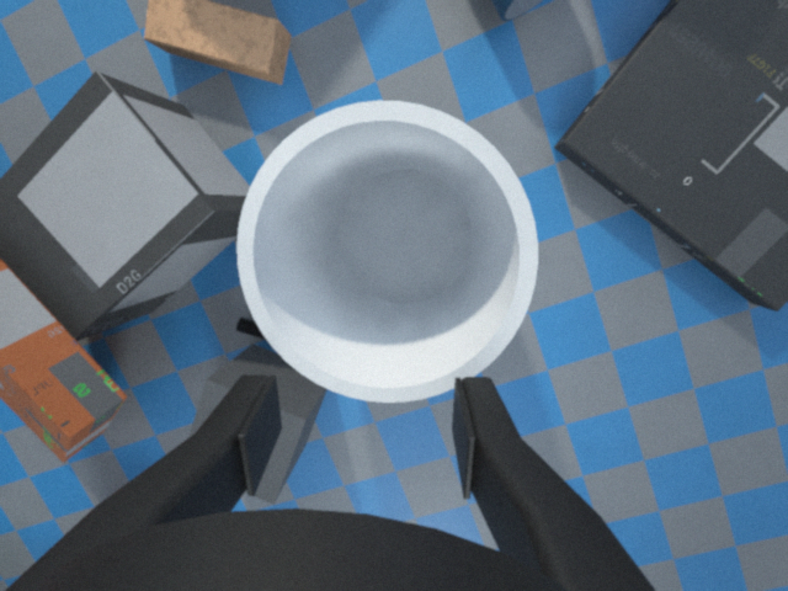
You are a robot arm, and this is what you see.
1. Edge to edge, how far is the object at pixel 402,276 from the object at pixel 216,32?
roughly 5.1 cm
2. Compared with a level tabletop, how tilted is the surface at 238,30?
roughly 0°
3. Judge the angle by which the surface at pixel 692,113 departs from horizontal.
roughly 0°
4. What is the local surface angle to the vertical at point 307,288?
roughly 4°
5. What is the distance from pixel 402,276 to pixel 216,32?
roughly 12.9 cm
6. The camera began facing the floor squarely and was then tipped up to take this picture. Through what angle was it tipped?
roughly 14°
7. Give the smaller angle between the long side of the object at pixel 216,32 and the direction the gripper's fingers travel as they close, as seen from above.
roughly 15°
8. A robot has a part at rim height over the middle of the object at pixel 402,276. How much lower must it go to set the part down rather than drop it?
roughly 8.2 cm
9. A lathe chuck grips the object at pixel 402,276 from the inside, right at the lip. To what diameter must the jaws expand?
roughly 7.5 cm
